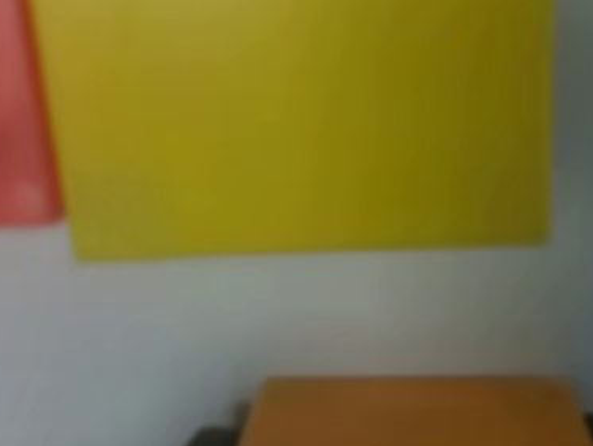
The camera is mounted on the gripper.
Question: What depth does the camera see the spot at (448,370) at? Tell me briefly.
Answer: I'd estimate 120 millimetres.

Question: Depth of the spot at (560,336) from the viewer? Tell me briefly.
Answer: It's 118 millimetres away.

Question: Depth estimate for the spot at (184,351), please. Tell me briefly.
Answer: Its depth is about 122 millimetres.

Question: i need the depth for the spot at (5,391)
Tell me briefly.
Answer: It's roughly 125 millimetres from the lens.

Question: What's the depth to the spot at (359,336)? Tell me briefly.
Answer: Maybe 119 millimetres.

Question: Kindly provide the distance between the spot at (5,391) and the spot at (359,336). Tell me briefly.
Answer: ~45 millimetres

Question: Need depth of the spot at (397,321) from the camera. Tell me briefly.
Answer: About 118 millimetres.

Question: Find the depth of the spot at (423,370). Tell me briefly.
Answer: About 121 millimetres from the camera.

